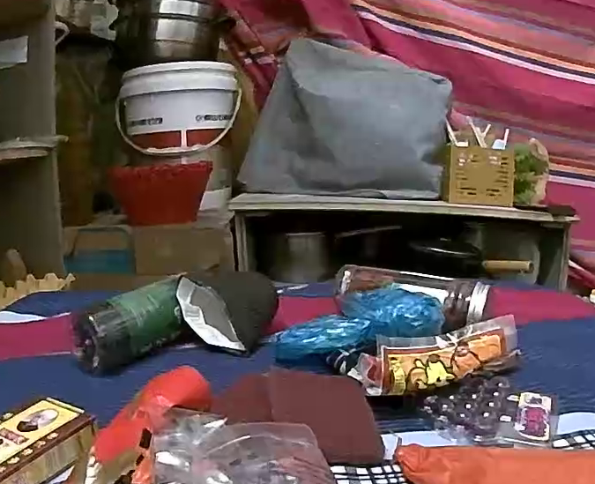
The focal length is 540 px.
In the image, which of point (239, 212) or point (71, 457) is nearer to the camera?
point (71, 457)

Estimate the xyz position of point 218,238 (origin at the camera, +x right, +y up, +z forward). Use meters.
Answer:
(-0.149, 0.009, 1.030)

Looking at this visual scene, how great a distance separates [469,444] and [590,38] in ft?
5.17

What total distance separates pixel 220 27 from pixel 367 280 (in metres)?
1.08

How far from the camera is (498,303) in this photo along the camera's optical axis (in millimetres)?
569

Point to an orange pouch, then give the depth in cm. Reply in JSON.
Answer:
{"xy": [515, 480], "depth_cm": 25.8}

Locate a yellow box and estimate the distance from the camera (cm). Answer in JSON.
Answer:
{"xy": [3, 462], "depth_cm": 25.6}

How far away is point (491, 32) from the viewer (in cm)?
142.8

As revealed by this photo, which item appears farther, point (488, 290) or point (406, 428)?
point (488, 290)

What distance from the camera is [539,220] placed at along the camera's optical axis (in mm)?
1124

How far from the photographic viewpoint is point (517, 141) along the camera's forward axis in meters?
1.49

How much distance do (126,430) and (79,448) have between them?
0.07 meters

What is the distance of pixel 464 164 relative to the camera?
1.17 metres

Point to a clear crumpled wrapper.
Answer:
(241,480)

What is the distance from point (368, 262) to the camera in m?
1.34

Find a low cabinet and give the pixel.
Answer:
(401, 225)

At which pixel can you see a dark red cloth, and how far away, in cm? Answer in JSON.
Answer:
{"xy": [303, 409], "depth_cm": 33.4}

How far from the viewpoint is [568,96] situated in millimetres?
1463

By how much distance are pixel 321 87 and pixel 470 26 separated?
21.79 inches

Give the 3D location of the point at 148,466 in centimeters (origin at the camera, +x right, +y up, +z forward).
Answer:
(-6.1, -8.9, 20.2)

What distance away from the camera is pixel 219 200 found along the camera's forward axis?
1322 mm

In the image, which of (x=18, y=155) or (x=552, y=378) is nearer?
(x=552, y=378)
